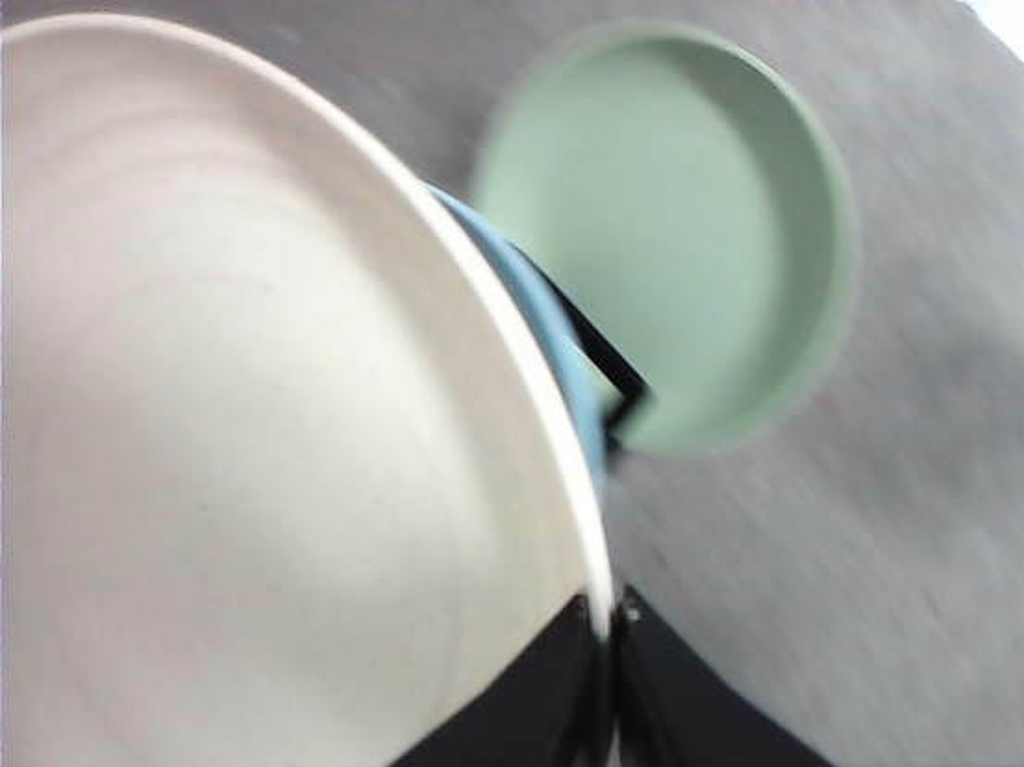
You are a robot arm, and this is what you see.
Before the grasp: does the plate near (656, 167) fit within a 93 millimetres grip aperture? Return a boolean. false
